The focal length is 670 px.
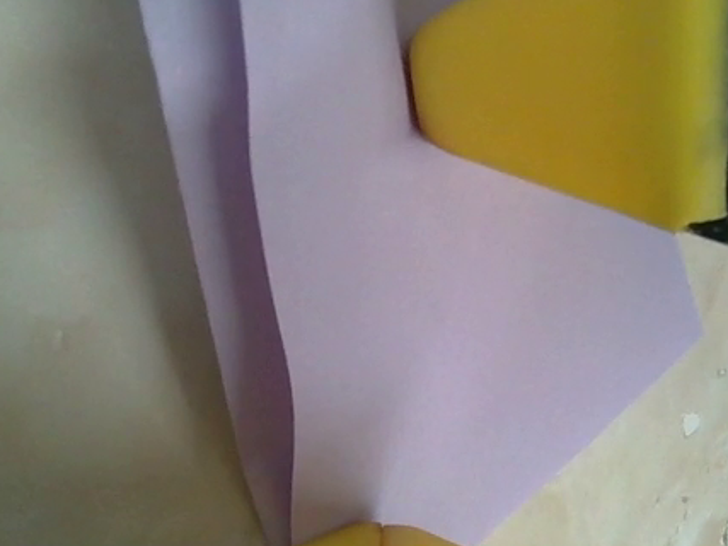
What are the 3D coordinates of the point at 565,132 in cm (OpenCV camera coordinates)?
(2.2, -1.5, 7.4)

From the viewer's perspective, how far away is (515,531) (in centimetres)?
11.2

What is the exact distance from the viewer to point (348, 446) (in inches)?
3.56

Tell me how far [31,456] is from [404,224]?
0.176 ft

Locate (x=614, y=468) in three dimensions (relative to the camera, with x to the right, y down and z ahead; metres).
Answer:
(0.049, 0.038, 0.129)

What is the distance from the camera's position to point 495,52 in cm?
7.7

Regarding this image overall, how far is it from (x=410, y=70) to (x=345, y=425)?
0.049 metres

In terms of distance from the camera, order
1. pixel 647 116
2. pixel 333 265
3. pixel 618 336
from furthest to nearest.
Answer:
pixel 618 336
pixel 333 265
pixel 647 116

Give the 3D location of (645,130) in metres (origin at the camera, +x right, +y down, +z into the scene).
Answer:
(0.028, -0.014, 0.067)

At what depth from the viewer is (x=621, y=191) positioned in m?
0.071

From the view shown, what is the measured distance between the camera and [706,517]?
5.99 inches

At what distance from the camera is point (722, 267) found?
0.149 metres

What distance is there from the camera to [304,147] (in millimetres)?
83

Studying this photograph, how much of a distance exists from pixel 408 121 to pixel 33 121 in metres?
0.047

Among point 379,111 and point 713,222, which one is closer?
point 713,222

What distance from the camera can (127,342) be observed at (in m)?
0.072

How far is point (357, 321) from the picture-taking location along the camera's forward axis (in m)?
0.090

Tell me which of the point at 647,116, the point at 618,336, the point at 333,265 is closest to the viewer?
the point at 647,116

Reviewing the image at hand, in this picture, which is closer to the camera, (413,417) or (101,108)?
(101,108)

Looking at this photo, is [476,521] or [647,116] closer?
[647,116]

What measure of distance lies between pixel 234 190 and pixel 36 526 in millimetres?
42
